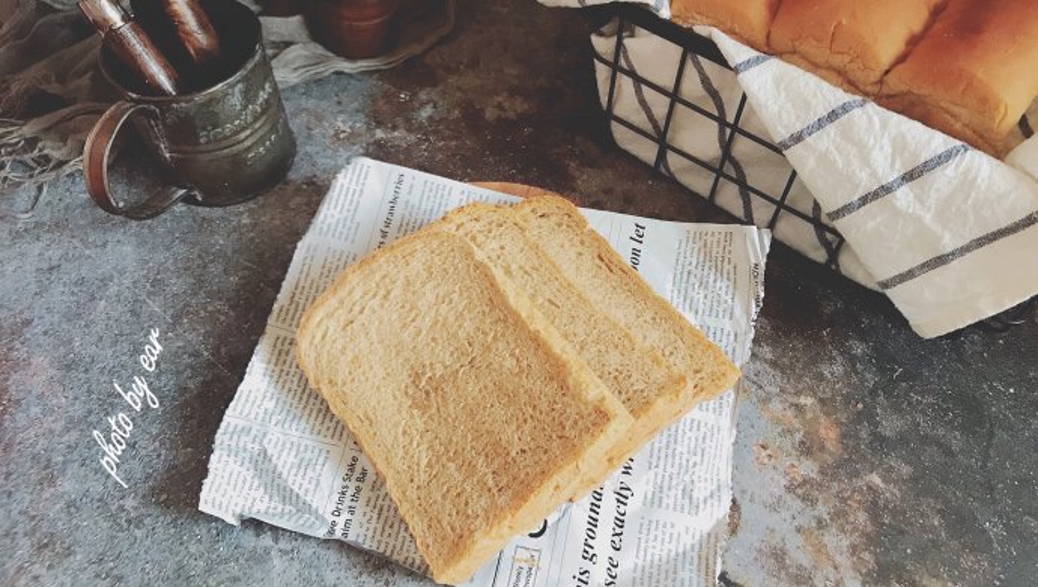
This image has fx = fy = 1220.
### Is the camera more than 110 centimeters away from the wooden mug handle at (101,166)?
no

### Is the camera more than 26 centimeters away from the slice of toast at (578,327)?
yes

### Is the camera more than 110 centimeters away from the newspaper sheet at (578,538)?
no

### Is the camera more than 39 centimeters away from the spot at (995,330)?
yes

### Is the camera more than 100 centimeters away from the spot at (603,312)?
no

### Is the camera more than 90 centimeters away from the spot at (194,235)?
no

